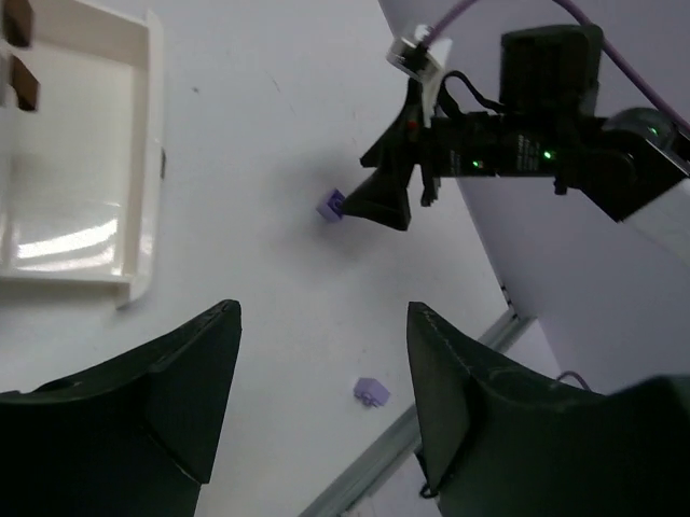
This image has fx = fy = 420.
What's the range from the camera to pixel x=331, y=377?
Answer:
519 millimeters
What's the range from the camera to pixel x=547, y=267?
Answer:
749 millimeters
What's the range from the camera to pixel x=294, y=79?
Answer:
568 millimeters
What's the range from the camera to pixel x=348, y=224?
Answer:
579 millimeters
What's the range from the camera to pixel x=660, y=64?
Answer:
537 millimeters
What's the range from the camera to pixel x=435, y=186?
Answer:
410 millimeters
